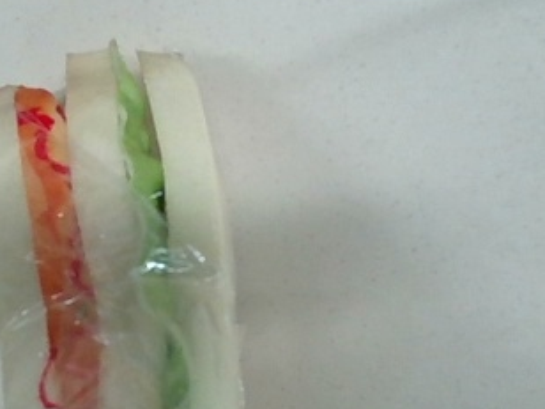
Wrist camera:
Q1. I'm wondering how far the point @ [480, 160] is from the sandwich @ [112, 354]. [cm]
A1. approx. 11.0cm

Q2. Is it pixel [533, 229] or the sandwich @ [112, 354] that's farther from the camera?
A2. pixel [533, 229]

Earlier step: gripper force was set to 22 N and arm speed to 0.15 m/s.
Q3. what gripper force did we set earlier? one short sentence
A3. The gripper force was set to 22 N.

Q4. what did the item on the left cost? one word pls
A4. Unknown

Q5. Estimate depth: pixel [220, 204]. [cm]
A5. approx. 13.3cm

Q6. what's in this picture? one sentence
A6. A sandwich in clear plastic wrap, with orange-red and green fillings between white bread, sits at the left on a pale speckled surface.

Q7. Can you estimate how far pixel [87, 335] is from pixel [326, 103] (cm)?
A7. approx. 9.1cm

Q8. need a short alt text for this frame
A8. Wrapped sandwich on a pale surface

